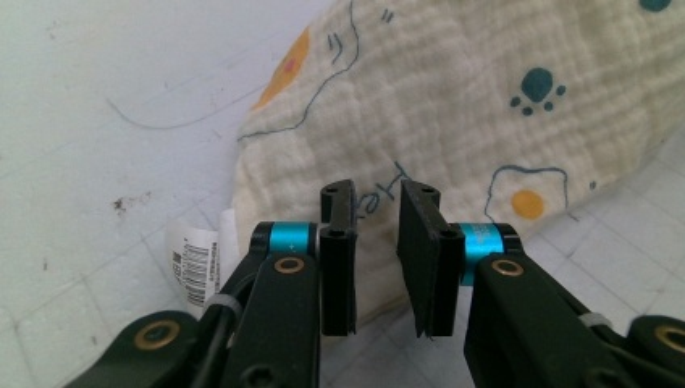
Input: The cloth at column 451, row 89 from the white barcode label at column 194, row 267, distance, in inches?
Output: 3.7
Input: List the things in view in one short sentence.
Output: There is a black gripper, a cream patterned cloth, a white tag with a barcode, and a white surface.
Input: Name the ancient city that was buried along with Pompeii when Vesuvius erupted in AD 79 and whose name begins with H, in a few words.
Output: Herculaneum
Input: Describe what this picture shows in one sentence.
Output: A black gripper with two jaws and blue metallic parts is positioned over a cream patterned cloth lying on a white surface with grid lines.
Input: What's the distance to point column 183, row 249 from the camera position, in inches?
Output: 3.7
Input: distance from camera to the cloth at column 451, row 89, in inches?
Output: 4.5
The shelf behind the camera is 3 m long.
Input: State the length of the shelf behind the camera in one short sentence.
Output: The shelf behind the camera is 3 m long.
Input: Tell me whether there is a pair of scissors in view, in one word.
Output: No
